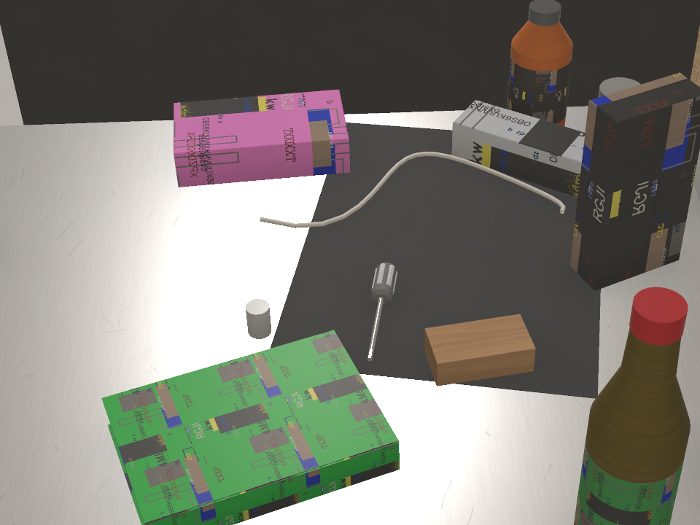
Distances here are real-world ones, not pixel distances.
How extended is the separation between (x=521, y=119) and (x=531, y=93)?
31 mm

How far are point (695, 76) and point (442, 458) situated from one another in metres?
2.021

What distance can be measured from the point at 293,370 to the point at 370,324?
0.106 metres

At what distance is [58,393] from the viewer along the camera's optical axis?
96.2cm

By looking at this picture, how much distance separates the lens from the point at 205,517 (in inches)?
33.12

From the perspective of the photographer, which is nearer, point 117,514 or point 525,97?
point 117,514

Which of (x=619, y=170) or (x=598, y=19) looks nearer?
(x=619, y=170)

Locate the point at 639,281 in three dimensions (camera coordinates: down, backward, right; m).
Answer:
(0.016, -1.047, 0.249)

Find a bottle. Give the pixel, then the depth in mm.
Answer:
(639, 423), 709 mm

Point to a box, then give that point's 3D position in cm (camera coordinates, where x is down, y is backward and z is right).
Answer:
(259,138), at (-11.8, -116.1, -8.6)

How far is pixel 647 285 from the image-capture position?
1.043m

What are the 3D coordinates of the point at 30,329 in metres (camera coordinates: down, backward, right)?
(0.056, -1.021, -0.267)

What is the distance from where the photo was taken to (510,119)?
1173 millimetres

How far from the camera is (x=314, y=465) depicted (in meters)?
0.858

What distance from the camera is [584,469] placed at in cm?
76.3

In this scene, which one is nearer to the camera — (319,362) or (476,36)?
(319,362)

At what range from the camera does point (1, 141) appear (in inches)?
48.90

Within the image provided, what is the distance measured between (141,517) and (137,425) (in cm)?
6.8

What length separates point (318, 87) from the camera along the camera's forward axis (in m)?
1.622
